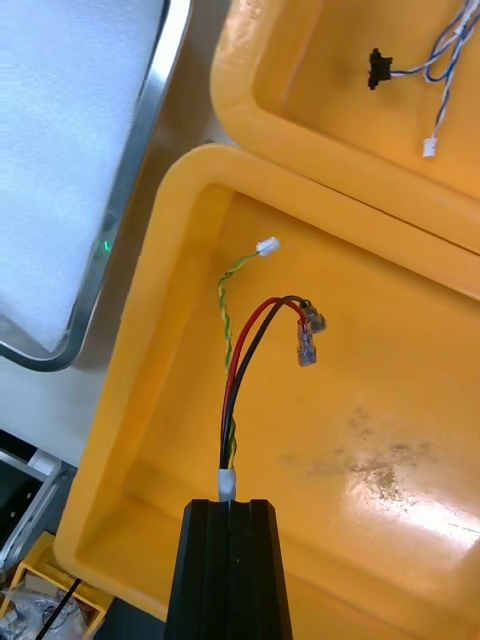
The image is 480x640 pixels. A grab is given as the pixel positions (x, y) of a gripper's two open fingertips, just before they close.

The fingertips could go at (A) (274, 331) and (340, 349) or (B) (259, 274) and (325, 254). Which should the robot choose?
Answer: A

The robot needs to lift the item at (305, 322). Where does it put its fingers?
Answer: [[279, 324], [342, 304]]

